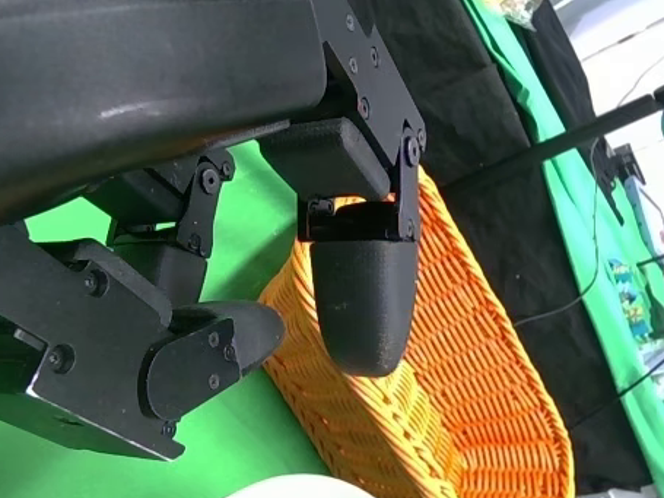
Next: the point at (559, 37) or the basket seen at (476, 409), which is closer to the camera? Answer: The basket seen at (476, 409).
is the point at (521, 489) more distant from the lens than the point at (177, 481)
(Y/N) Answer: Y.
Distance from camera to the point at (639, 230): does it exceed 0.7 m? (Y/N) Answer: Y.
